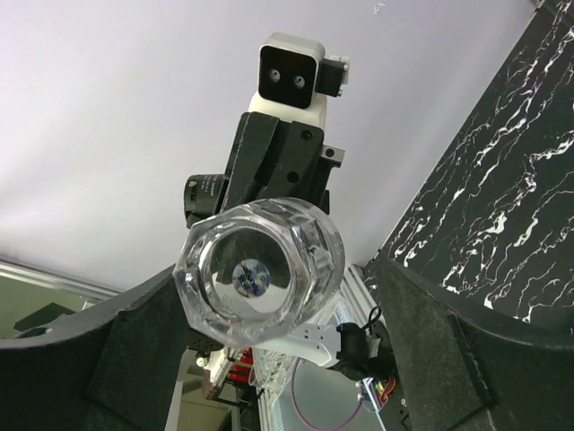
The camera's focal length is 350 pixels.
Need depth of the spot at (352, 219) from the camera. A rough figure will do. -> approx. 0.89m
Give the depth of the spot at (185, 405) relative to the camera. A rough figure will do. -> approx. 3.04m
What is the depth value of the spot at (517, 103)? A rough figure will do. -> approx. 0.65m
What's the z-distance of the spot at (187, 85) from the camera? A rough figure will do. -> approx. 0.70m
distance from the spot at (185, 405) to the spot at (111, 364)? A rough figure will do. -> approx. 3.48m
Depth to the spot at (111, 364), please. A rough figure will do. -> approx. 0.08m
